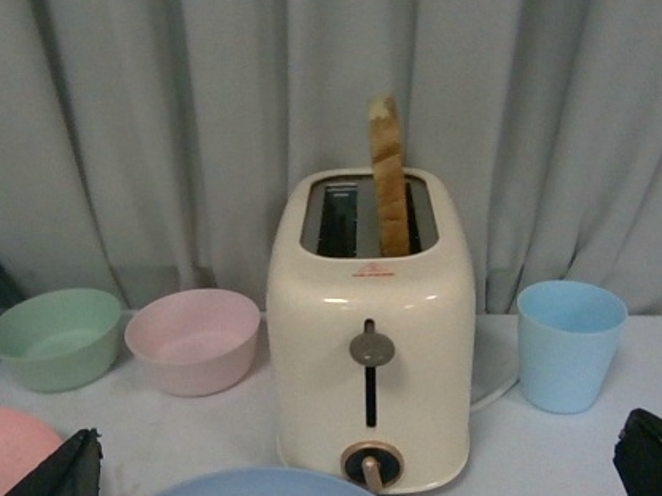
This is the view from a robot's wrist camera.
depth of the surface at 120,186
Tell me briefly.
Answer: Looks like 570 millimetres.
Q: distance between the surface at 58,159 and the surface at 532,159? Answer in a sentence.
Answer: It comes to 403 millimetres.
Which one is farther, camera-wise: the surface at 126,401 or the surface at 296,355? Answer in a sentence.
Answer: The surface at 126,401 is more distant.
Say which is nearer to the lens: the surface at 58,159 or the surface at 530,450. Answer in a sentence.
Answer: The surface at 530,450 is closest.
